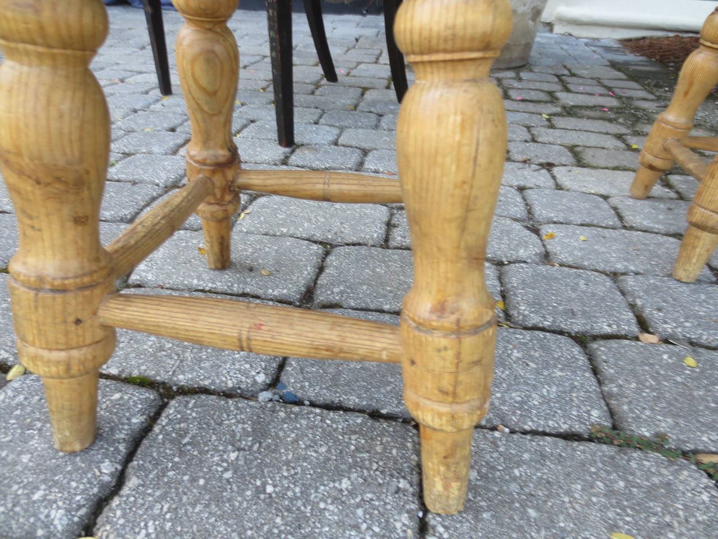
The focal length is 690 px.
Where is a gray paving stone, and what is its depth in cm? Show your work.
Location: (243, 267)
Endpoints: (137, 267), (318, 267)
Size in pixels = 318 - 137 = 181 px
Physical size ≈ 19.2 cm
Depth = focal length · physical size / size in pixels = 690 · 19.2 / 181 = 73.2 cm
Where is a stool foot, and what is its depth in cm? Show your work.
Location: (445, 469)
Endpoints: (444, 512), (446, 433)
Size in pixels = √((446 - 444)² + (512 - 433)²) = 79 px
Physical size ≈ 5.1 cm
Depth = focal length · physical size / size in pixels = 690 · 5.1 / 79 = 44.5 cm
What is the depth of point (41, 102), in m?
0.383
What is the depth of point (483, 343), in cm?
39.8
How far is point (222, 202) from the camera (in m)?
0.652
